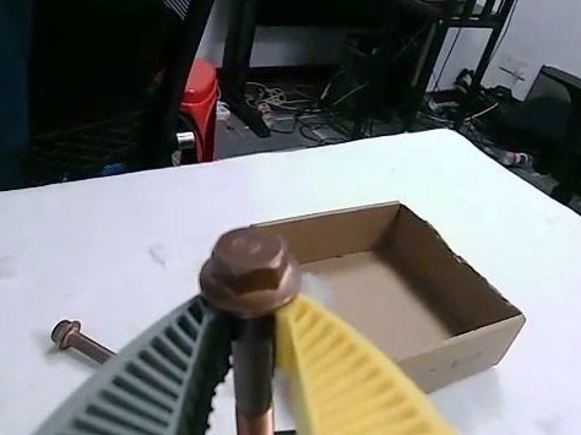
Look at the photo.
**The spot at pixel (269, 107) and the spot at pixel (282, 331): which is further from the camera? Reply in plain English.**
Of the pair the spot at pixel (269, 107) and the spot at pixel (282, 331), the one farther out is the spot at pixel (269, 107).

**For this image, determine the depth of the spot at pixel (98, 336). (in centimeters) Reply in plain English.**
The estimated depth of the spot at pixel (98, 336) from the camera is 36.6 cm.

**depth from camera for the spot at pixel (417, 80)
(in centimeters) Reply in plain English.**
The spot at pixel (417, 80) has a depth from the camera of 233.4 cm.

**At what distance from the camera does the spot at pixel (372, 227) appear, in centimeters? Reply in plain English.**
The distance between the lens and the spot at pixel (372, 227) is 48.2 cm.

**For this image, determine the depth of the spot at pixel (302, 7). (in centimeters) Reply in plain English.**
From the viewpoint of this photo, the spot at pixel (302, 7) is 229.1 cm away.

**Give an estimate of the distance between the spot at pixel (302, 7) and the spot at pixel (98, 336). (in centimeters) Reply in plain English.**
The spot at pixel (302, 7) and the spot at pixel (98, 336) are 215.2 cm apart.

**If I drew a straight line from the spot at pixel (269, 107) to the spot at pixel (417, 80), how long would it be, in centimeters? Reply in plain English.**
The 3D distance between the spot at pixel (269, 107) and the spot at pixel (417, 80) comes to 63.4 cm.

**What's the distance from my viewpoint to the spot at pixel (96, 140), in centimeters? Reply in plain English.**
The spot at pixel (96, 140) has a depth from the camera of 75.5 cm.

